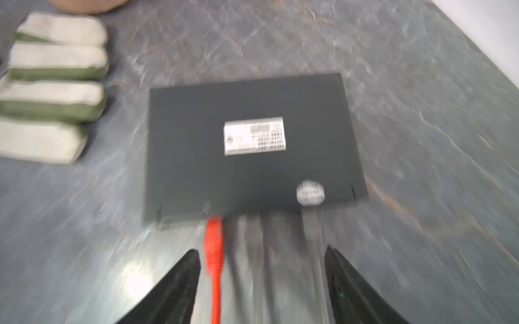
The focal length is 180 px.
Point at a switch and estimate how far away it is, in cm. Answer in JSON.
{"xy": [253, 117], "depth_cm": 14.7}
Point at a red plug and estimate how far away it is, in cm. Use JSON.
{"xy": [214, 238], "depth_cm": 13.4}
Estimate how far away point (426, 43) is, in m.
0.194
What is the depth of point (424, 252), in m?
0.146
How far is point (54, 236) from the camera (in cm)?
14.3
